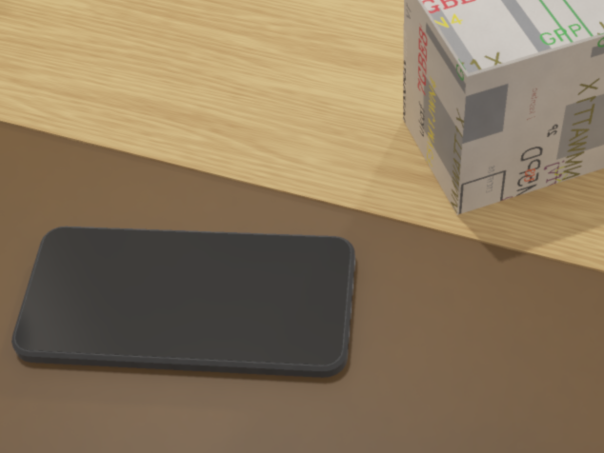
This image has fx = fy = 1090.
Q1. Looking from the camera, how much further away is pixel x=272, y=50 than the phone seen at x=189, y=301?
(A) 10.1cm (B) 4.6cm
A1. (A) 10.1cm

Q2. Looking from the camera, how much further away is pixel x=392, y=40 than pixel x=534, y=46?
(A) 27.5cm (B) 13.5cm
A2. (B) 13.5cm

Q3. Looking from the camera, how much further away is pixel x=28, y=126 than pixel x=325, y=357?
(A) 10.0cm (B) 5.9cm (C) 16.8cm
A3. (A) 10.0cm

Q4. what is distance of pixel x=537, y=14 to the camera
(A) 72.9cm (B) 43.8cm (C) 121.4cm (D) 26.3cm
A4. (B) 43.8cm

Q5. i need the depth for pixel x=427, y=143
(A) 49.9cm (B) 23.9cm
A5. (A) 49.9cm

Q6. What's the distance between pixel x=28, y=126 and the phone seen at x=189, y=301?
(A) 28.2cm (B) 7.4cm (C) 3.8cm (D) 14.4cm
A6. (D) 14.4cm

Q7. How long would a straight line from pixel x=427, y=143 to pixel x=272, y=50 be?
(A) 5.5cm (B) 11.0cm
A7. (B) 11.0cm

